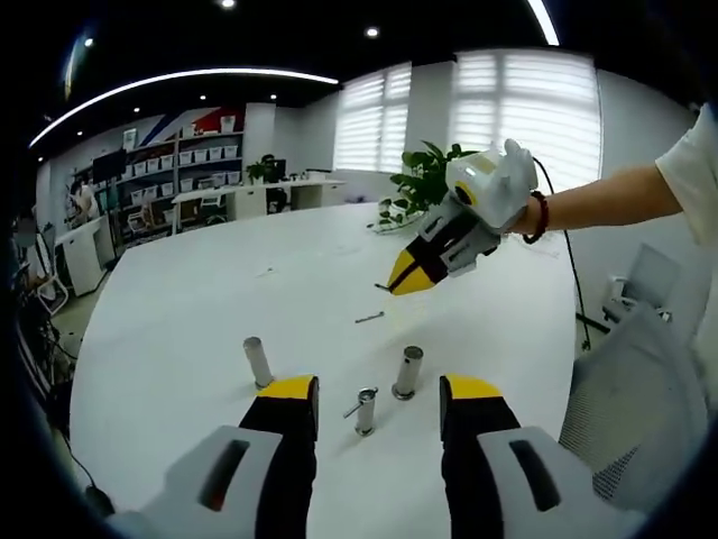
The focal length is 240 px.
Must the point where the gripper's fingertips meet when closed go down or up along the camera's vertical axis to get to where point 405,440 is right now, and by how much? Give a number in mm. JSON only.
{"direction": "down", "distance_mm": 102}

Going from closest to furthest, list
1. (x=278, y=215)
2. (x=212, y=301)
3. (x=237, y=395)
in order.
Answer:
(x=237, y=395) → (x=212, y=301) → (x=278, y=215)

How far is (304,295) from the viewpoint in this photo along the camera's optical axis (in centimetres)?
41.4

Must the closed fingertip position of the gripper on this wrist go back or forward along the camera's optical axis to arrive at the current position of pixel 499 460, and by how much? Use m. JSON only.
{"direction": "back", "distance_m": 0.072}

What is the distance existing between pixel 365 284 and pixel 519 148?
37.4cm

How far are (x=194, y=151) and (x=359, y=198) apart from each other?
3620mm

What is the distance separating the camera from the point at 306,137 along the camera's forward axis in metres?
4.600

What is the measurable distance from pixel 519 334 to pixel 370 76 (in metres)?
4.366

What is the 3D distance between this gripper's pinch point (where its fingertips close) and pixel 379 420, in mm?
129

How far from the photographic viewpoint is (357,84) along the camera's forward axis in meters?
3.260

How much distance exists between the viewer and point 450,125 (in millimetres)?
2335

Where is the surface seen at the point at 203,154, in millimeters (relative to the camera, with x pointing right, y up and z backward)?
(-3470, 2419, -3402)

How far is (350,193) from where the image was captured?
3.964 m

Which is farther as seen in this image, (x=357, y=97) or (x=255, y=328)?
(x=357, y=97)

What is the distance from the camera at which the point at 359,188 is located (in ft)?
12.409

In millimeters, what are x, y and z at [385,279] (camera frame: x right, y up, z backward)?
(21, -10, -504)

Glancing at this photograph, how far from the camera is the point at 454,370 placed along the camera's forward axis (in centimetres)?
27.8

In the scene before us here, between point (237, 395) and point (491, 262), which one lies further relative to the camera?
point (491, 262)

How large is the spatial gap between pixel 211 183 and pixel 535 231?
17.359 ft

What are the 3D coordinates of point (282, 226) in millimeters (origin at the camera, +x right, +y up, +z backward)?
(-354, 182, -841)

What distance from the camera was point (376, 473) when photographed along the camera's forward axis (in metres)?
0.153

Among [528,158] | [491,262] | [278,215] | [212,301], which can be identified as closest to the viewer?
[528,158]

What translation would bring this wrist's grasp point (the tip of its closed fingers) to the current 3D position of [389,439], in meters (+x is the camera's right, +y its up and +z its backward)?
(0.010, -0.100, -0.072)

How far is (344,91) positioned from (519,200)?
15.822ft

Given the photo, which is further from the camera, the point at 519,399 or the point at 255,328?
the point at 255,328

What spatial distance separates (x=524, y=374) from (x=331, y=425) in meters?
0.260

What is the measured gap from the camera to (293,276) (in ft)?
1.571
